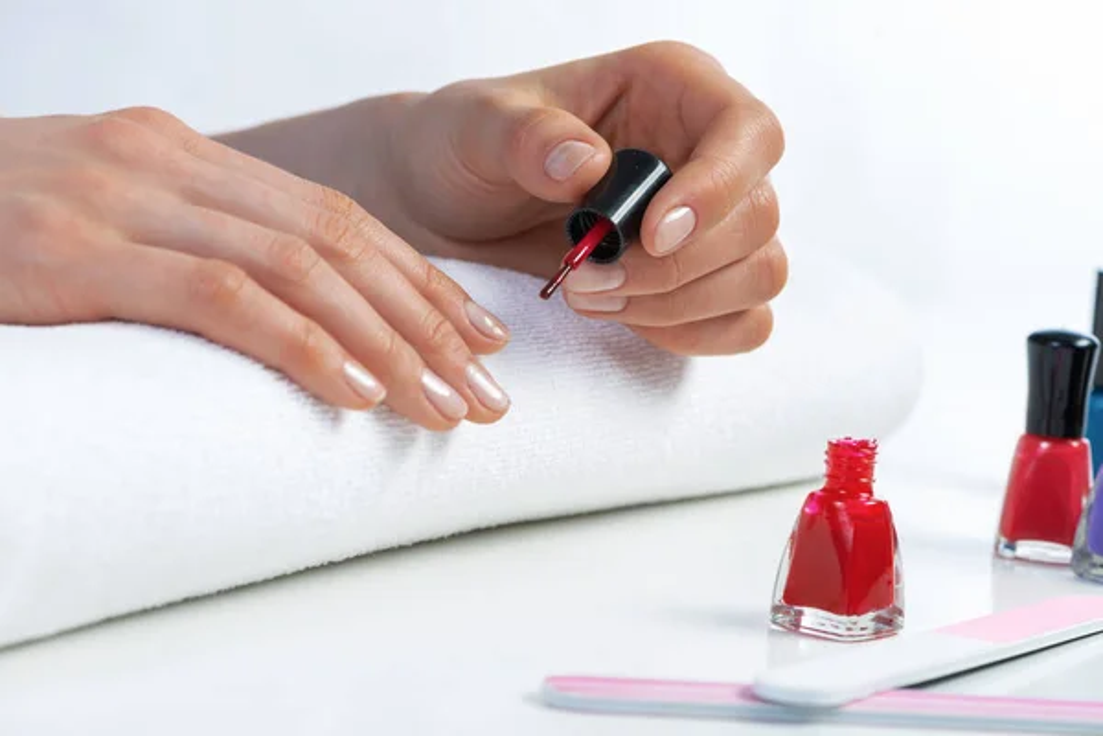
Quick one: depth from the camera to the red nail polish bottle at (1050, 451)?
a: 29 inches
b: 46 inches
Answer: a: 29 inches
